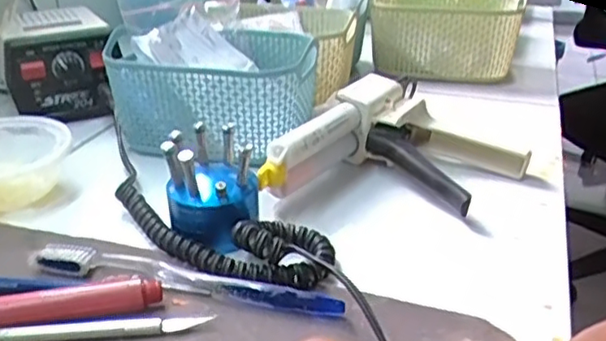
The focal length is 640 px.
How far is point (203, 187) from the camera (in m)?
0.39
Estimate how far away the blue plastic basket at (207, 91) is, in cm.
55.5
